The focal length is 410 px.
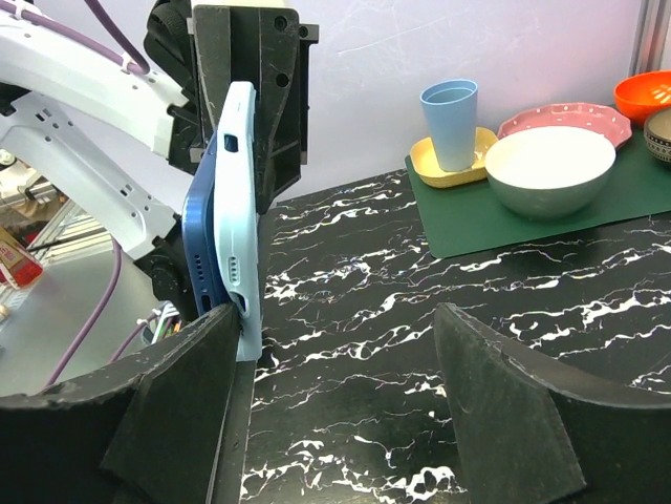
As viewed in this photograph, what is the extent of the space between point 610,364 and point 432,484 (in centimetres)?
20.5

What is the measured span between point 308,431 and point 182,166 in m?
0.290

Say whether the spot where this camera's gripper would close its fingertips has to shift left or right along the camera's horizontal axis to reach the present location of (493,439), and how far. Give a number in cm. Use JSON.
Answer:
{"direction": "right", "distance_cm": 3.6}

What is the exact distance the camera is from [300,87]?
253mm

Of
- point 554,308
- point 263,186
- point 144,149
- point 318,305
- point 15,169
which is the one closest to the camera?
point 263,186

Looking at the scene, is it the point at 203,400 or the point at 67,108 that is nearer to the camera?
the point at 203,400

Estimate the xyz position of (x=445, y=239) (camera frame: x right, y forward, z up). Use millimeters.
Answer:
(149, 581, 23)

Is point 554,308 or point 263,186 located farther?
point 554,308

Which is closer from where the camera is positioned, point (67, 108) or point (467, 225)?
point (467, 225)

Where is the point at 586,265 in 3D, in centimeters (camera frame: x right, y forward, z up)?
(29.2, 48.2, -1.0)

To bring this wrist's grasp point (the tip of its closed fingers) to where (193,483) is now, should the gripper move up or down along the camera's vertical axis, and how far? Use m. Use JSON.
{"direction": "down", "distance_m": 0.038}

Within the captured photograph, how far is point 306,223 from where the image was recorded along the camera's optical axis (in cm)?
71.2

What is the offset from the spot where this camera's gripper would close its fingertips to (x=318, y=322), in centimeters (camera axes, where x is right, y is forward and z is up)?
(-2.6, 38.3, -6.6)

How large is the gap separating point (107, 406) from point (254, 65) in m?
0.223

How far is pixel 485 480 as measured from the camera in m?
0.097

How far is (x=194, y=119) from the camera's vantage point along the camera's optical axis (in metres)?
0.352

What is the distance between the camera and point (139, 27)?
2.118 ft

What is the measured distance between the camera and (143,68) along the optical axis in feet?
1.185

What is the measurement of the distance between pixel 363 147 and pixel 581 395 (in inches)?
29.49

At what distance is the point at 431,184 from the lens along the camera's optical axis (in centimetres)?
66.7

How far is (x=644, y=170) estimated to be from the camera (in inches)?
22.46

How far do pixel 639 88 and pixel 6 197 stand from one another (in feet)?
5.156

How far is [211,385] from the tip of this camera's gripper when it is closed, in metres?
0.051

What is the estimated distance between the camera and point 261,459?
0.414 m

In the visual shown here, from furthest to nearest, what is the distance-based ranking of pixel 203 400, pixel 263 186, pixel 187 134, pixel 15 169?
1. pixel 15 169
2. pixel 187 134
3. pixel 263 186
4. pixel 203 400

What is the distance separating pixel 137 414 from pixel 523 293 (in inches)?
18.68

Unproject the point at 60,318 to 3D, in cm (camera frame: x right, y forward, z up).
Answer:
(-47.7, 69.4, -10.6)
